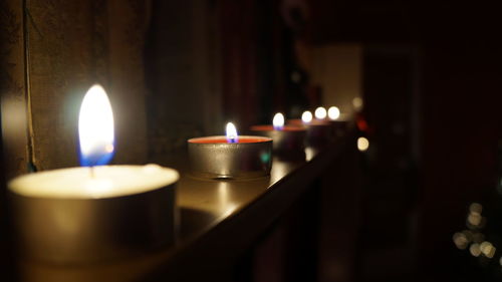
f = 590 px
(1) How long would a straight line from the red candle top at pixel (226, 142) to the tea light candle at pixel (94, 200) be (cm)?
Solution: 11.4 cm
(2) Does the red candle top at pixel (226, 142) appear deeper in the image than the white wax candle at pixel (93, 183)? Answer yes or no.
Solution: yes
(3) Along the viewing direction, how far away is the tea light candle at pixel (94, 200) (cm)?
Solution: 13.1 cm
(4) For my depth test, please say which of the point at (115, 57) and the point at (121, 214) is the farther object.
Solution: the point at (115, 57)
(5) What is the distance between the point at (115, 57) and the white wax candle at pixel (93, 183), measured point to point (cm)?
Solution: 11.6 cm
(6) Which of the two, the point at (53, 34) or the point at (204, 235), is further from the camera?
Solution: the point at (53, 34)
